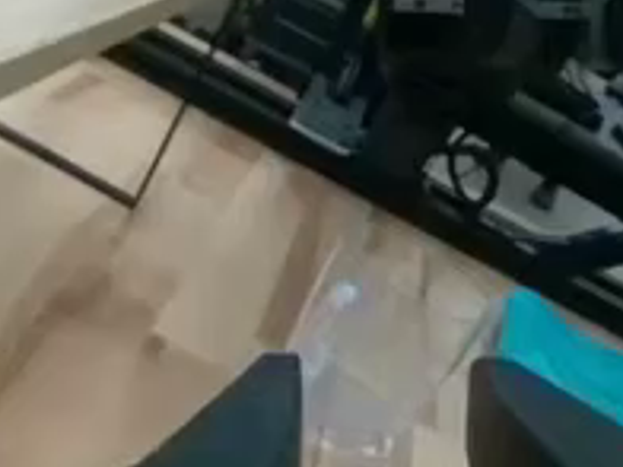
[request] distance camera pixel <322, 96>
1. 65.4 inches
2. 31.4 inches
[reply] 2
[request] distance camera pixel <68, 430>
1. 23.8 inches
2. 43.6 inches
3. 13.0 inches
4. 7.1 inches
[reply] 3
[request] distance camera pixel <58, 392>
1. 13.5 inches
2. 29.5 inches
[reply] 1
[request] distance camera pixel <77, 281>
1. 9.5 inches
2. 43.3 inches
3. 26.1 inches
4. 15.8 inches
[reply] 4
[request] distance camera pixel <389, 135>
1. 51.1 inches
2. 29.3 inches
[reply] 2
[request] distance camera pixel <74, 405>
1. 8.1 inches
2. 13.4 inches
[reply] 2
